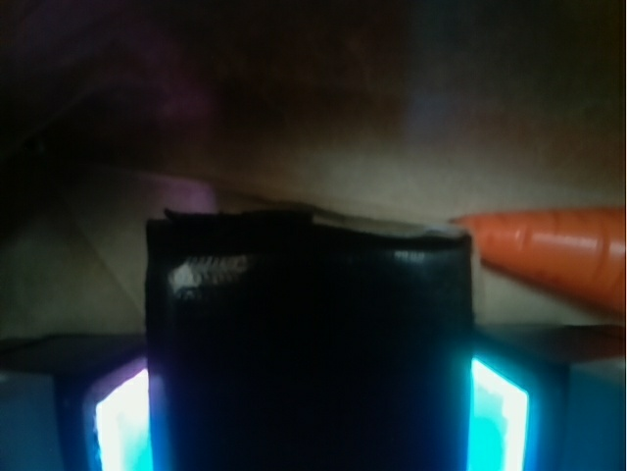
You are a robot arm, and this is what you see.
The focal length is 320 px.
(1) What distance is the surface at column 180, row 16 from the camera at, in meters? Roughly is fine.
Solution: The depth is 0.07m.
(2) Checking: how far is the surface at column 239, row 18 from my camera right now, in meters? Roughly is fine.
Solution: The surface at column 239, row 18 sits about 0.07m away.
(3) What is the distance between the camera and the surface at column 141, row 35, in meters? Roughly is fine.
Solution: I'd say 0.07m.
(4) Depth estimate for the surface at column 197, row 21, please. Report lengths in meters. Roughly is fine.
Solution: Roughly 0.07m from the viewpoint.
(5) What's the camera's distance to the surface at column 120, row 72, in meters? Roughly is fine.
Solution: Roughly 0.07m from the viewpoint.
